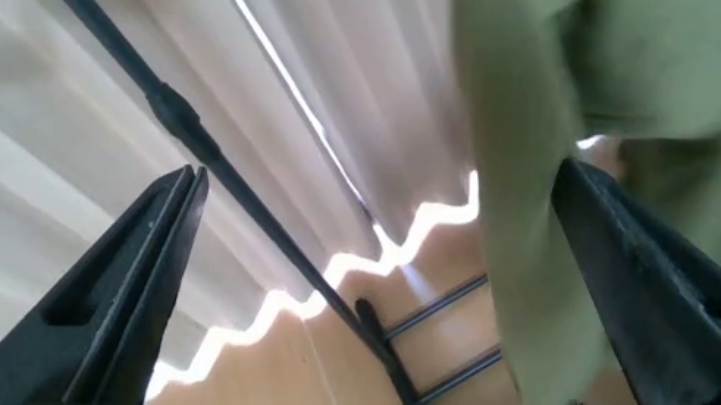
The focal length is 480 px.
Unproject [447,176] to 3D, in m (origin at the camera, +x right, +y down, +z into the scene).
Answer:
(0.185, -0.056, 1.040)

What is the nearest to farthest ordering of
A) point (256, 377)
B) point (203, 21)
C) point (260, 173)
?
1. point (203, 21)
2. point (260, 173)
3. point (256, 377)

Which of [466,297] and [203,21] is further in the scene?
[466,297]

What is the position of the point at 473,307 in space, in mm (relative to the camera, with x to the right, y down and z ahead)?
(244, 228, 1051)

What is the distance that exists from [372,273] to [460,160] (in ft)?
1.148

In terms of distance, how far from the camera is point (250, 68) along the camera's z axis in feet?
2.249

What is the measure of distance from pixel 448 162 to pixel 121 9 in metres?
0.663

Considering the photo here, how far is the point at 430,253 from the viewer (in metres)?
1.149

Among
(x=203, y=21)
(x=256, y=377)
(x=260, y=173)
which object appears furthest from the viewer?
(x=256, y=377)

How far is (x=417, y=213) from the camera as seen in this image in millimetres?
1098

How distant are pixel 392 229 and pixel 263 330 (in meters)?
0.411

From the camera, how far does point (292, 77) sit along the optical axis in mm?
728

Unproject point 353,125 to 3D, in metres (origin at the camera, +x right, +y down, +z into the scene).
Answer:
(-0.014, -0.136, 0.844)

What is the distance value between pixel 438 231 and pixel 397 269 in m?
0.136

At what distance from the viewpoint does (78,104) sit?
0.624 meters

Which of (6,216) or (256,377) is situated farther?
(256,377)

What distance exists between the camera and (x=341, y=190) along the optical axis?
0.937 m

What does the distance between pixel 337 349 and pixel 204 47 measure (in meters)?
0.726

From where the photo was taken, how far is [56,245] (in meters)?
0.756

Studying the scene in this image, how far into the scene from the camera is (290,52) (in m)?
0.697

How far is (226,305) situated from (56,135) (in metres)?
0.535

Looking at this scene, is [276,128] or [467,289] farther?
[467,289]

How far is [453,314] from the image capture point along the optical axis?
1.057 metres
